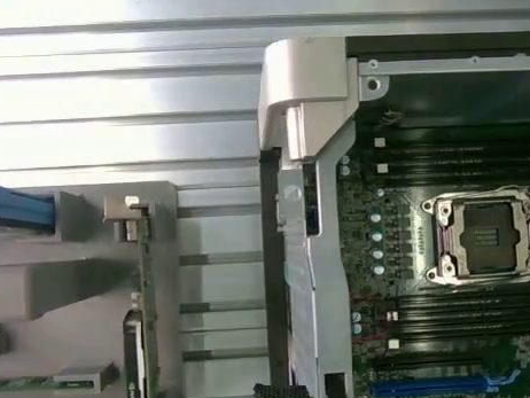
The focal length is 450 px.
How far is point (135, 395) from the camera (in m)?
0.294
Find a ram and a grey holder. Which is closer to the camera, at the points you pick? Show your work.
Ram: at (14, 382), depth ≈ 35.5 cm
Grey holder: at (44, 291), depth ≈ 25.0 cm
Compare the depths: 25.0 < 35.5
Closer to the camera: grey holder
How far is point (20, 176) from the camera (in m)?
0.375
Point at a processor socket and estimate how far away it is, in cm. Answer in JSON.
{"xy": [489, 235], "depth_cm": 36.3}
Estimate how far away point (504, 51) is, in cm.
21.7
